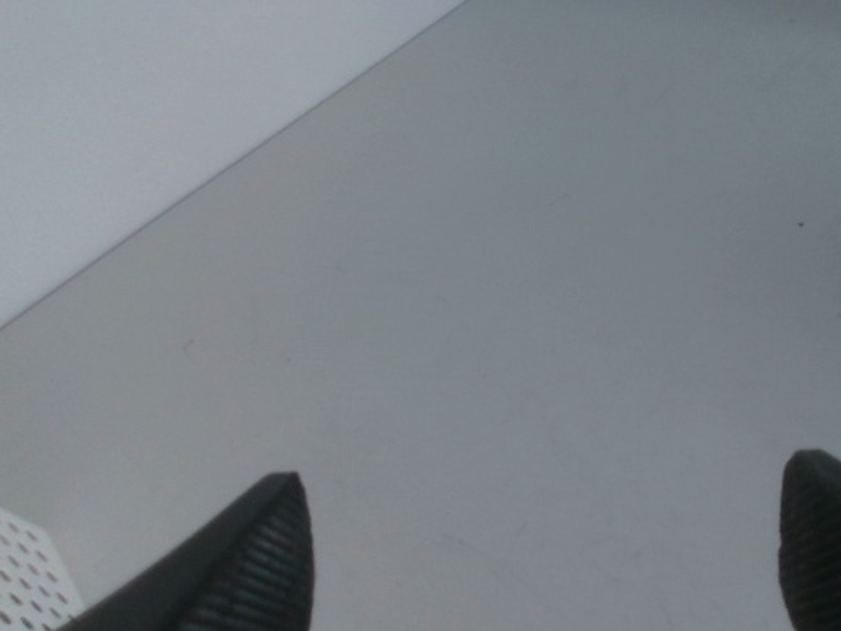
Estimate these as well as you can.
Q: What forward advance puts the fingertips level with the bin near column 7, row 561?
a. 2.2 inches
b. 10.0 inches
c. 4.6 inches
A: b. 10.0 inches
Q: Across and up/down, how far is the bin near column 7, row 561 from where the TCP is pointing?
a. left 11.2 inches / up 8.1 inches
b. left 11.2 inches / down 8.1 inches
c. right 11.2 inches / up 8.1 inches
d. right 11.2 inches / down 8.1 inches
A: b. left 11.2 inches / down 8.1 inches
